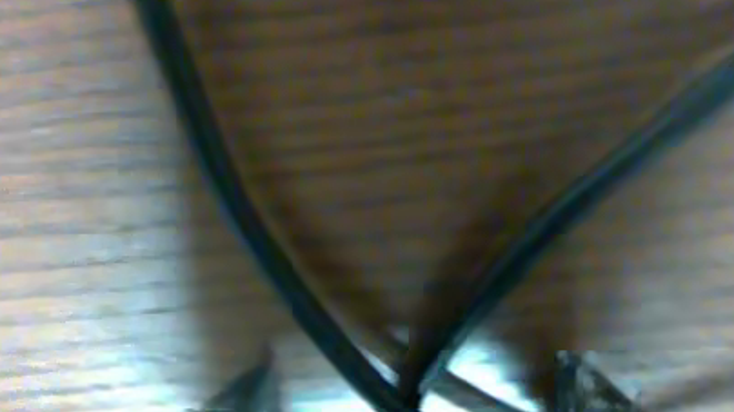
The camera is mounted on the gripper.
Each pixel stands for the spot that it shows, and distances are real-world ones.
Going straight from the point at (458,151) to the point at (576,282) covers 2.8 centimeters.
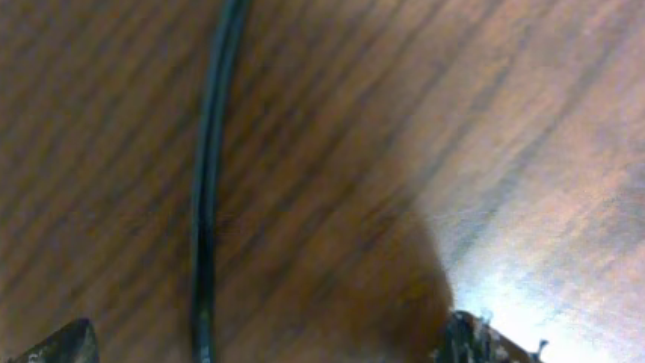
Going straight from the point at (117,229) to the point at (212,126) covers 2.8 centimeters.
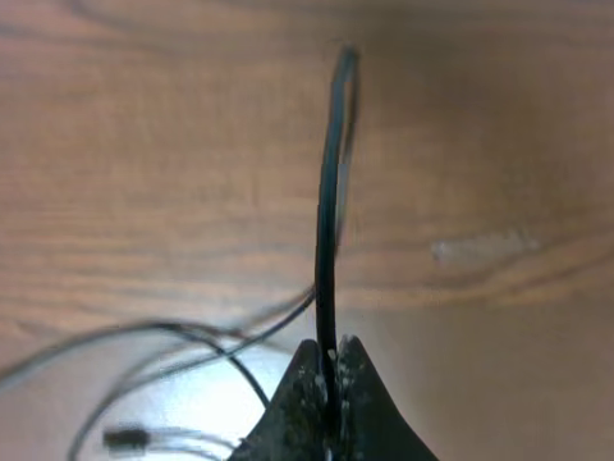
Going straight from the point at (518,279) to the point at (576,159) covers 10.2 centimeters.
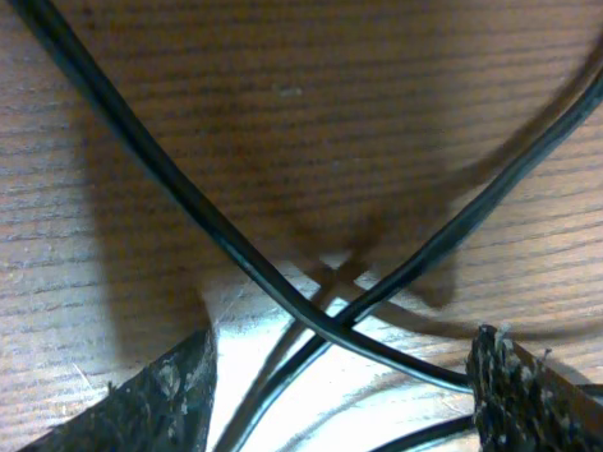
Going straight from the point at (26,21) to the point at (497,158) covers 10.0 centimeters.
